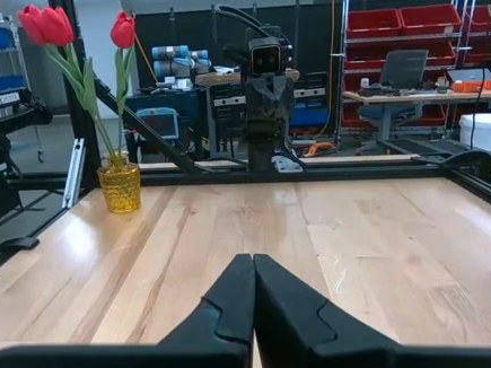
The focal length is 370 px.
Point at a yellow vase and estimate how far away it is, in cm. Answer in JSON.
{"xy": [119, 175], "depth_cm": 63.0}
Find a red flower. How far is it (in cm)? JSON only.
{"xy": [45, 24], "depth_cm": 45.5}
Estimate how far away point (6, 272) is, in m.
0.472
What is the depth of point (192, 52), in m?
2.930
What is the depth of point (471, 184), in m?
0.643
